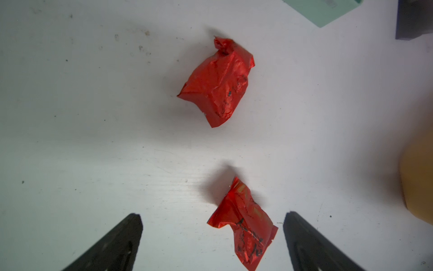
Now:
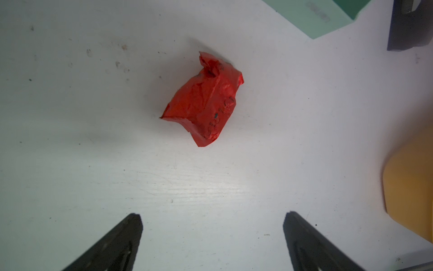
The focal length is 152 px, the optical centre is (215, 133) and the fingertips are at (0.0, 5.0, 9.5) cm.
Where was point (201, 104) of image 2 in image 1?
[216, 80]
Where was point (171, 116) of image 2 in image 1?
[188, 92]
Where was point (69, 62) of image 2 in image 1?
[100, 45]
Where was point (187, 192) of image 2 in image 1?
[200, 173]
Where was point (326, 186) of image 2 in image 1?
[339, 175]
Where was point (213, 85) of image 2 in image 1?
[227, 61]
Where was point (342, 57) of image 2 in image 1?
[349, 45]
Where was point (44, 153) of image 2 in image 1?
[74, 127]
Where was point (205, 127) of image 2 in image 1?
[219, 104]
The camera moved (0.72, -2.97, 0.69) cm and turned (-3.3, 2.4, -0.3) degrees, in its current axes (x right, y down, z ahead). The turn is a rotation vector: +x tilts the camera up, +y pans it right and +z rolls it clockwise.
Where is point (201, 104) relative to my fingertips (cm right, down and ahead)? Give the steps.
Same point in image 1: (216, 80)
Lens distortion: small
Corrected for the turn = (216, 80) rotated by (3.3, -2.4, 0.3) degrees = (210, 70)
Parallax in y = 70 - 104 = -34 px
Pixels from centre = 70 - 133 = -63 px
Depth = (focal length * move down - pixels from centre * move ahead) / parallax = (152 * (-2.97) - (-63) * 0.69) / (-34) = (-451.44 - (-43.47)) / (-34) = -407.97 / (-34) = 12.0 cm
Right of the camera = (x - centre x) * depth / focal length = (201 - 215) * 12.0 / 152 = -1.1 cm
Down from the camera = (y - centre y) * depth / focal length = (104 - 133) * 12.0 / 152 = -2.3 cm
From the fingertips = (right, down, depth) - fingertips = (-1.1, -2.3, 12.0) - (0.0, 5.0, 9.5) = (-1.1, -7.3, 2.5) cm
Would the fingertips close on that exact spot? no
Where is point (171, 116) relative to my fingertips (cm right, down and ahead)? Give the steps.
Same point in image 1: (188, 92)
Lens distortion: small
Corrected for the turn = (188, 92) rotated by (3.3, -2.4, 0.3) degrees = (181, 82)
Parallax in y = 82 - 116 = -34 px
Pixels from centre = 82 - 133 = -51 px
Depth = (focal length * move down - pixels from centre * move ahead) / parallax = (152 * (-2.97) - (-51) * 0.69) / (-34) = (-451.44 - (-35.19)) / (-34) = -416.25 / (-34) = 12.2 cm
Right of the camera = (x - centre x) * depth / focal length = (171 - 215) * 12.2 / 152 = -3.5 cm
Down from the camera = (y - centre y) * depth / focal length = (116 - 133) * 12.2 / 152 = -1.4 cm
From the fingertips = (right, down, depth) - fingertips = (-3.5, -1.4, 12.2) - (0.0, 5.0, 9.5) = (-3.5, -6.4, 2.7) cm
Would the fingertips close on that exact spot? no
